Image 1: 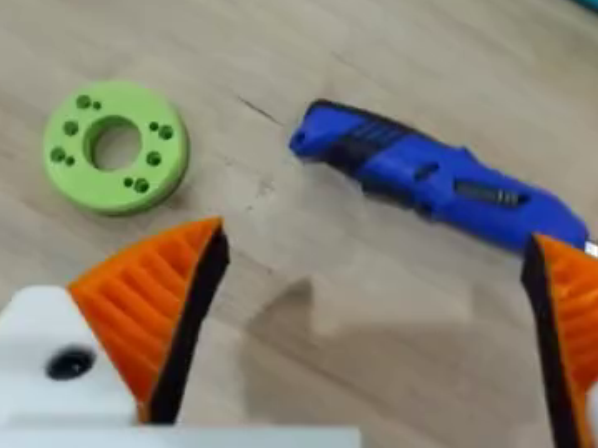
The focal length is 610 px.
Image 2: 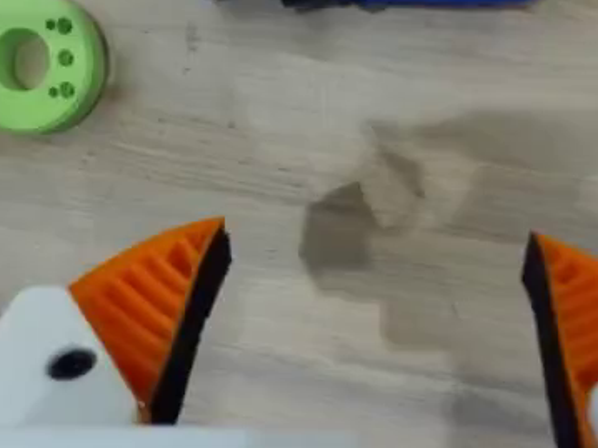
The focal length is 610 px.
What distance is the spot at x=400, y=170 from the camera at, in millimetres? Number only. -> 365
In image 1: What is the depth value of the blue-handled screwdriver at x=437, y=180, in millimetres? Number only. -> 381
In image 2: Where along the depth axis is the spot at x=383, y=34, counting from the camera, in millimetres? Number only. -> 358
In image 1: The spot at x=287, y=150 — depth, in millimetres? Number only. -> 427
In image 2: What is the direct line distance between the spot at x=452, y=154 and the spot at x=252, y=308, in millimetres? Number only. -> 157
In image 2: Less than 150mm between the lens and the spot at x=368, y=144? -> no
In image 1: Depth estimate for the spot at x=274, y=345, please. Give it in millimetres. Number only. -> 405
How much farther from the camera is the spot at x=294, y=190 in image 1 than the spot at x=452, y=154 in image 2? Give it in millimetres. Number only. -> 64
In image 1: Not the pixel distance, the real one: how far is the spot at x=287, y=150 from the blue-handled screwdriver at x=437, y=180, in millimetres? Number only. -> 109
